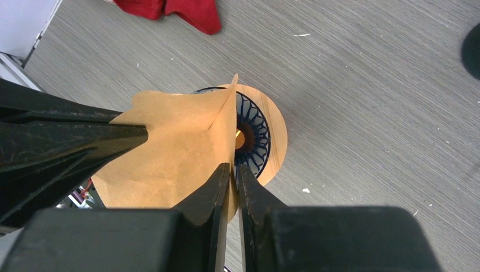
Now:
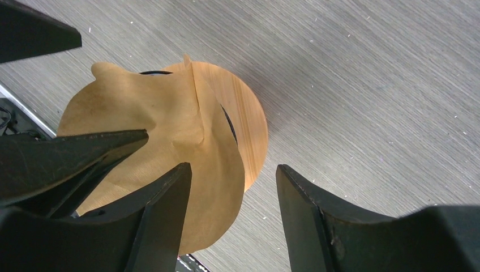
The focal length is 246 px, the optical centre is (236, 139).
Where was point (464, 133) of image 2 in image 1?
[447, 142]
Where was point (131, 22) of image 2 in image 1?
[172, 58]
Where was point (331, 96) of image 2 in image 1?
[335, 114]
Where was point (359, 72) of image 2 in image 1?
[356, 95]
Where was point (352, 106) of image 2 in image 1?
[353, 122]
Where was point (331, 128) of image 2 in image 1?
[336, 141]
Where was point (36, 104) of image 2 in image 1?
hidden
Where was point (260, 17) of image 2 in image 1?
[275, 53]
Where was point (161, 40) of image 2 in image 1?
[196, 72]
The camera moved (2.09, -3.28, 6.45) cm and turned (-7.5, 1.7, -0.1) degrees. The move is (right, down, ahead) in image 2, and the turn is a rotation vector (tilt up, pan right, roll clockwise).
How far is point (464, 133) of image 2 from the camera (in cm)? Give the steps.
Same point in image 1: (447, 142)
Lens distortion: small
Corrected for the turn = (447, 142) rotated by (7.5, -1.7, 0.1) degrees = (436, 110)
Disparity in x = 436 - 464 = -28 px
Pixels from centre = 436 - 236 = 200 px
Depth = (focal length · move right - pixels from centre · move ahead) / disparity = (246 · 2.09 - 200 · 6.45) / (-28) = (514.14 - 1290) / (-28) = -775.86 / (-28) = 27.7 cm
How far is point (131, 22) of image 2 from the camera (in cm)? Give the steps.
Same point in image 1: (172, 58)
Lens distortion: small
Corrected for the turn = (172, 58) rotated by (7.5, -1.7, 0.1) degrees = (161, 19)
Disparity in x = 161 - 131 = 30 px
Pixels from centre = 161 - 236 = -75 px
Depth = (focal length · move right - pixels from centre · move ahead) / disparity = (246 · 2.09 - (-75) · 6.45) / 30 = (514.14 - (-483.75)) / 30 = 997.89 / 30 = 33.3 cm
